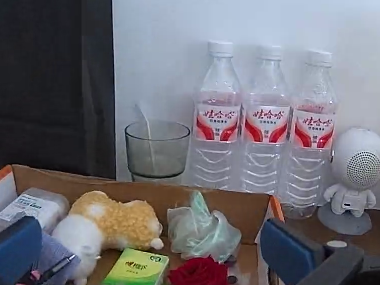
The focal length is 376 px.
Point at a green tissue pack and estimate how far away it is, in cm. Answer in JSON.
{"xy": [136, 269], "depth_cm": 35.0}
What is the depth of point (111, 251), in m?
0.40
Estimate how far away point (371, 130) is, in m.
0.47
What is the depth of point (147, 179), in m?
0.48
